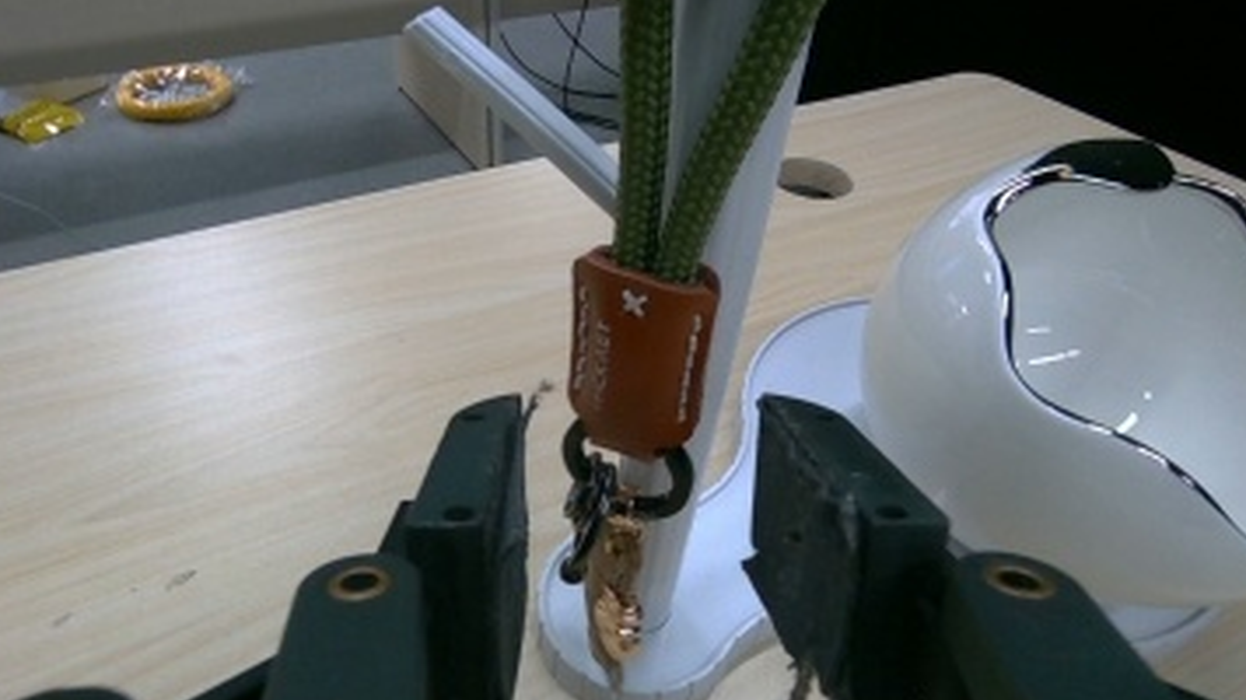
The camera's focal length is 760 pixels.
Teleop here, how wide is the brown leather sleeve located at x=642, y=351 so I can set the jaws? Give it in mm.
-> 23mm
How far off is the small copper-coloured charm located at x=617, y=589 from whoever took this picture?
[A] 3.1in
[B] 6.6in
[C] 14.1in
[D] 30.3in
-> B
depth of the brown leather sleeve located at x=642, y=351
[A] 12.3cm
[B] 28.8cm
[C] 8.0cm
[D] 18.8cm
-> A
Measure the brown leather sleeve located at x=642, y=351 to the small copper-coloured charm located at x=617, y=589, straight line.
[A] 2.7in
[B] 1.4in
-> A
